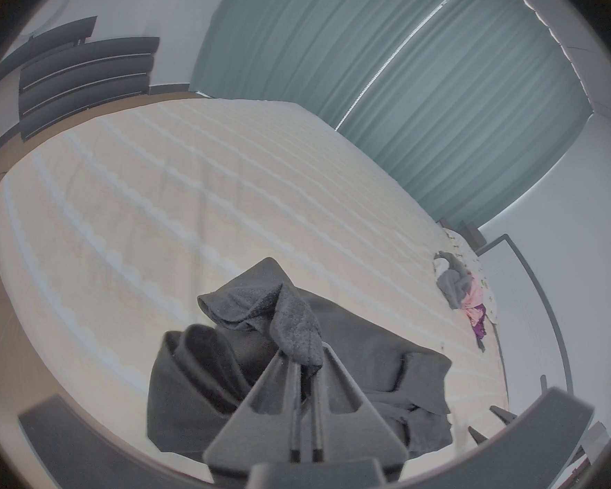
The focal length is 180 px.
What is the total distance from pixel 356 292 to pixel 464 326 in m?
0.613

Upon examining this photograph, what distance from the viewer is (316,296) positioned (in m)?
0.232

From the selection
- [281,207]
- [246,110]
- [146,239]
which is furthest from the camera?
[246,110]

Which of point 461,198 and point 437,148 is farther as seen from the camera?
point 461,198

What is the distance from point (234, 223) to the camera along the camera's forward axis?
240mm

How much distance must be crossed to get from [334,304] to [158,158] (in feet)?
1.176

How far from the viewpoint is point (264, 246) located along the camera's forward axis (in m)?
0.246

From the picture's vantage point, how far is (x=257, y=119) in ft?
1.716

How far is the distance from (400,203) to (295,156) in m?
0.628

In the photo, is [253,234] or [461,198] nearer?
[253,234]

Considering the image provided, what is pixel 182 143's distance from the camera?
275 millimetres

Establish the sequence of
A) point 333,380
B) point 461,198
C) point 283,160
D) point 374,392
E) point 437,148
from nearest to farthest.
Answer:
point 333,380
point 374,392
point 283,160
point 437,148
point 461,198

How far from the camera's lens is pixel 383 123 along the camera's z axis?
1205 millimetres

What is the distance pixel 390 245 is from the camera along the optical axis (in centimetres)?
47.2

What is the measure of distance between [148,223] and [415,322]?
50.2 cm

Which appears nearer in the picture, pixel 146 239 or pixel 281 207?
pixel 146 239

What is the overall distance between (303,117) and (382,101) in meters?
0.752

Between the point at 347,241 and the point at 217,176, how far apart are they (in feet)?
0.891

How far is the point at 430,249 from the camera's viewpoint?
704mm

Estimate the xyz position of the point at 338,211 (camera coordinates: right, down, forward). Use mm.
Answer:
(76, -78, 414)

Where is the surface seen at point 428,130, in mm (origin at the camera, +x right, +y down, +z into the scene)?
(971, -916, 1107)

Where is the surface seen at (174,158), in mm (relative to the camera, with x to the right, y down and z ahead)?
(-220, -147, 245)

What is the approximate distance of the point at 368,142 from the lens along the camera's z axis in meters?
1.332
